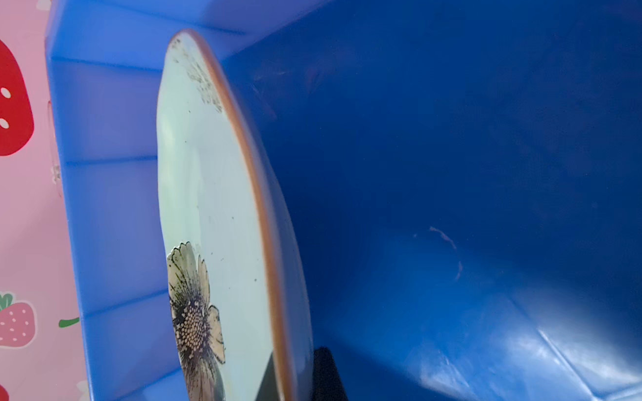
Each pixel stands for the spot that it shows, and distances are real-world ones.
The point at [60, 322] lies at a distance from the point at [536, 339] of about 695 mm.
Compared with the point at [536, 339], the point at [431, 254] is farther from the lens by 21 mm.
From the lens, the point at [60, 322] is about 550 mm away.
